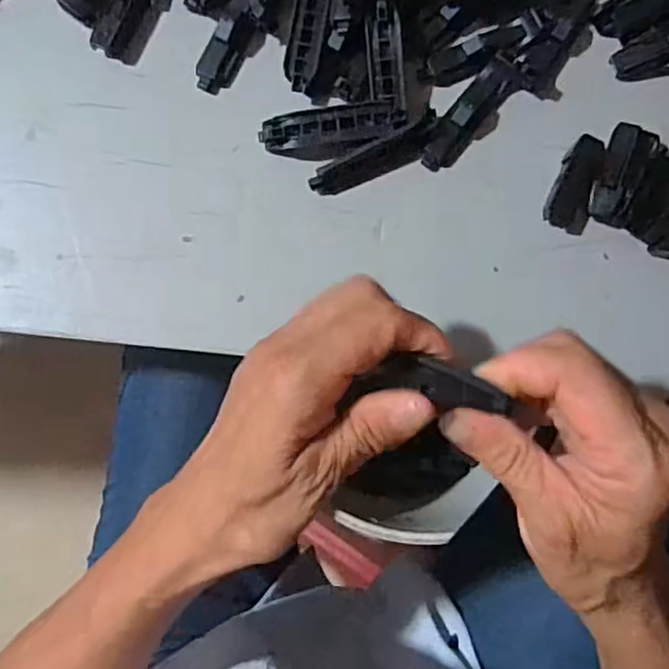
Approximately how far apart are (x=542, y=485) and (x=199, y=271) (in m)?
0.196

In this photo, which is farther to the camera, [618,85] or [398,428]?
[618,85]

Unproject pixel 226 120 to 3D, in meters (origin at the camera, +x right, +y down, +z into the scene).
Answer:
(-0.058, -0.116, 0.338)

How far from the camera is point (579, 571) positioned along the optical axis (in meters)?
0.241

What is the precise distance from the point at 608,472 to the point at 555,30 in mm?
246

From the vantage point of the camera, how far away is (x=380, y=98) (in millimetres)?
330

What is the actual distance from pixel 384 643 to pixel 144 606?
0.764 ft

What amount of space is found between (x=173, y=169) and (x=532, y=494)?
0.779 ft

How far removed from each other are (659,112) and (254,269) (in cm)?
23.9

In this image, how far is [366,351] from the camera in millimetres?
235

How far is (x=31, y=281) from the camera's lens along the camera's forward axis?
1.075ft

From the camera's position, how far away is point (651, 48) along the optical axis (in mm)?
339

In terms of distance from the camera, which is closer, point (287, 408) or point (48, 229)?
point (287, 408)

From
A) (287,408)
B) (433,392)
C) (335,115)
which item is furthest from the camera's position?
(335,115)

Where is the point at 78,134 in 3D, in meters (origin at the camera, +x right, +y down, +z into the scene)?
(-0.137, -0.107, 0.336)

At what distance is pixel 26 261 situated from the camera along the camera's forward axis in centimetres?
32.8

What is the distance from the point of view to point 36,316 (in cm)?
32.6

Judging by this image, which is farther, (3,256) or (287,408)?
(3,256)

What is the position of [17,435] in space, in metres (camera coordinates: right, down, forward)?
(-0.425, 0.133, 0.876)

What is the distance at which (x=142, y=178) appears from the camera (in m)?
0.337

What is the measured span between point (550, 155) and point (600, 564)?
21.0 cm

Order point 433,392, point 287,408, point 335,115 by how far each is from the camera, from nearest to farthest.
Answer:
point 287,408
point 433,392
point 335,115

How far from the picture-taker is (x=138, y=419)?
17.06 inches
